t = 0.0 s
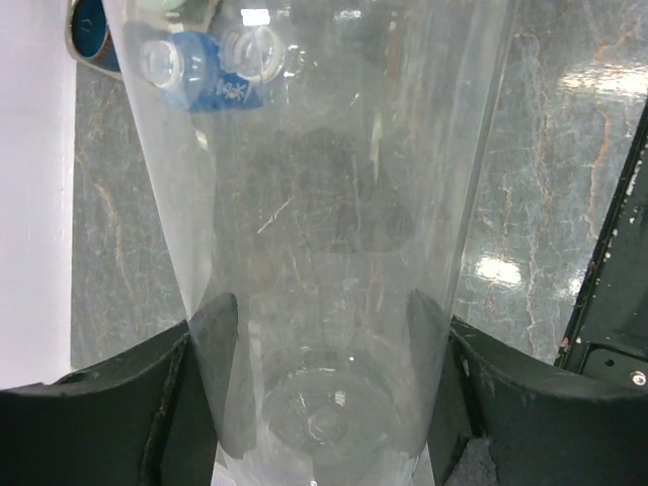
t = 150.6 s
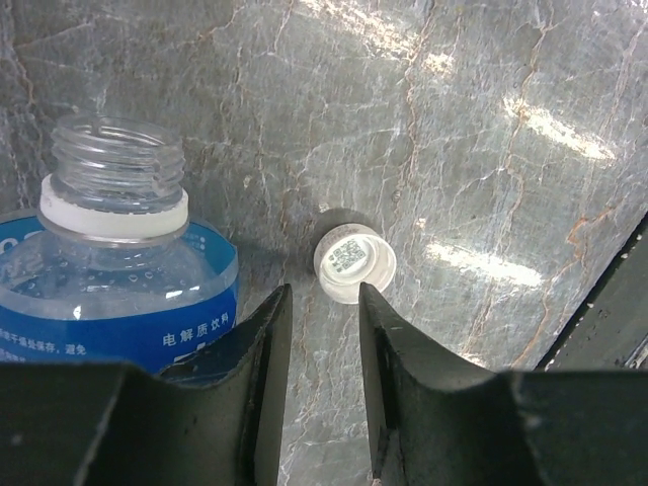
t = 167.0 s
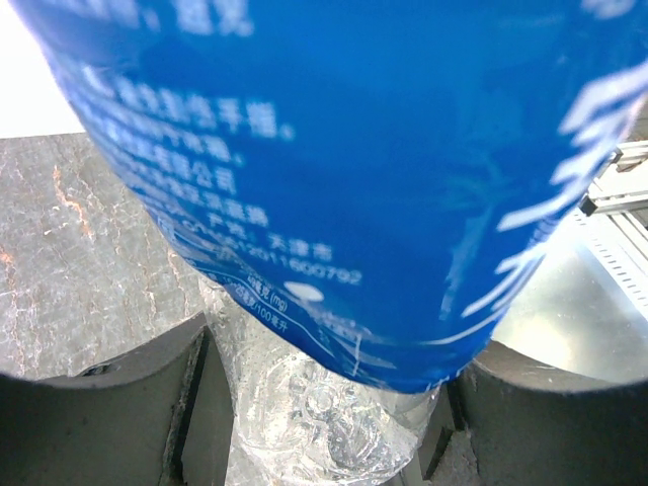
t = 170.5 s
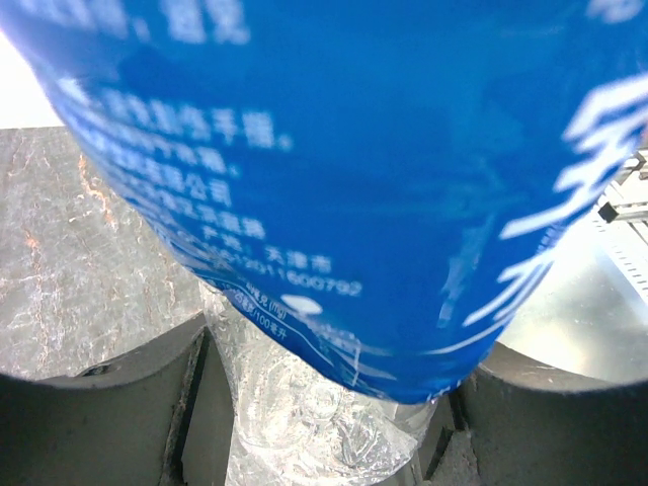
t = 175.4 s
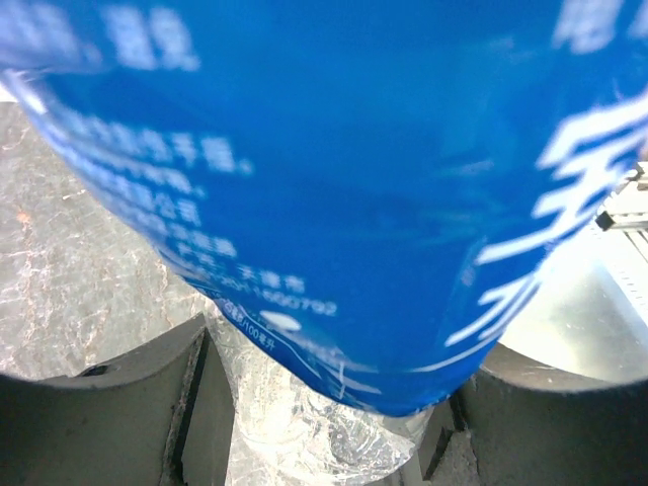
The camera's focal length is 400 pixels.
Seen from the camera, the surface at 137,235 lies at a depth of 53.7 cm.
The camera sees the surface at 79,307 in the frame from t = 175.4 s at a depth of 46.4 cm.
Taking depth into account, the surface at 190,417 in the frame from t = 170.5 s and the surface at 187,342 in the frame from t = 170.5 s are 1.6 cm apart.
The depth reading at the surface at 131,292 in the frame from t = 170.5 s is 50.7 cm.
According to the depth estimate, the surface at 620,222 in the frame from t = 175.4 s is 66.0 cm from the camera.
